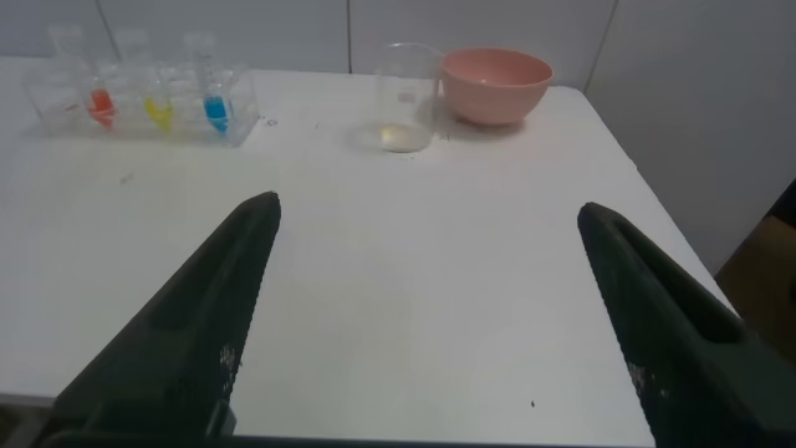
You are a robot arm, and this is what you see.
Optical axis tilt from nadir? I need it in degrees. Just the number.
49

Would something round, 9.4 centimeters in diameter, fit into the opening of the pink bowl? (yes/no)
Yes

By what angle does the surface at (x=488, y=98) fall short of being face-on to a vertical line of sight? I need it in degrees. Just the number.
73

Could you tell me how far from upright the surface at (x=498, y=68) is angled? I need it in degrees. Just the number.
20

